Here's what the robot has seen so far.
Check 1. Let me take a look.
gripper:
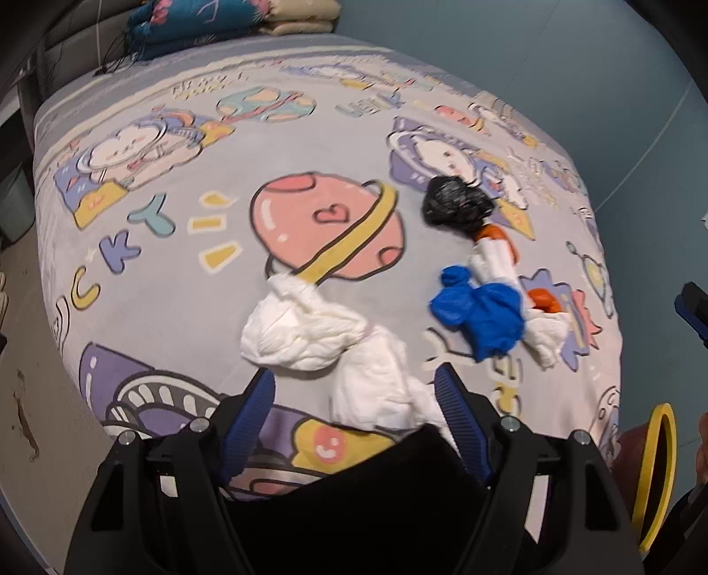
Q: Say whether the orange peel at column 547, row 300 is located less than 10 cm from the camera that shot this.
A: Nope.
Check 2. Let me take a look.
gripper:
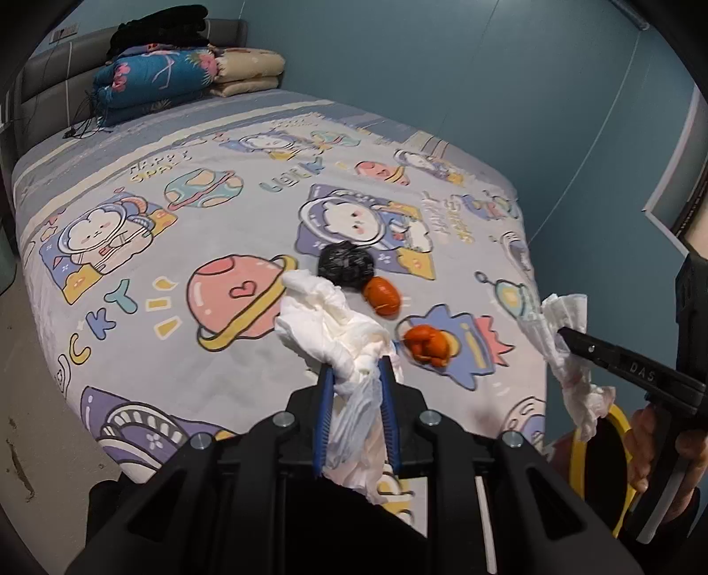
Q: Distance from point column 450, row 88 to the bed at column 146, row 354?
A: 178.8 cm.
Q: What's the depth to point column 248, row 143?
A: 66.6 cm.
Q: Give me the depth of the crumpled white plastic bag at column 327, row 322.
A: 14.4 cm.
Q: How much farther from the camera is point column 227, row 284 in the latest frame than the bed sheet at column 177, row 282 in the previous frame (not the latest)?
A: 16.1 cm.
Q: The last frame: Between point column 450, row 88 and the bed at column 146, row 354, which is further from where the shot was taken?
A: Point column 450, row 88.
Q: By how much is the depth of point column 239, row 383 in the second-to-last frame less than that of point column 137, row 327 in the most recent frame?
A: 9.4 cm.
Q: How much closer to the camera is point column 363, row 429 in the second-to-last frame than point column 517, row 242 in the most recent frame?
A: 54.0 cm.
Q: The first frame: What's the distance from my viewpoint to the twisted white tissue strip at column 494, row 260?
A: 24.8 cm.
